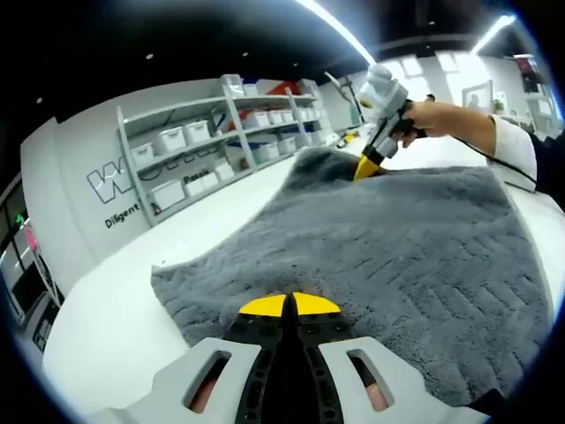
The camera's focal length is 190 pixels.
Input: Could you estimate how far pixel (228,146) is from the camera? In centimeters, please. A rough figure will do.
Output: 288 cm
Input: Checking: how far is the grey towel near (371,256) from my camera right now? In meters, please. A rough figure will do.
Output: 0.13 m
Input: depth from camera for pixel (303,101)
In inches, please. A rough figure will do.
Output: 155 in
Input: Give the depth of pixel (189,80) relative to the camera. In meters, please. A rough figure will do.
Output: 2.29 m
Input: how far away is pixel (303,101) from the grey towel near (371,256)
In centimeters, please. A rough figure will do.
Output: 467 cm
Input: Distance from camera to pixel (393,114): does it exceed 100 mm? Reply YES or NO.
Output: YES
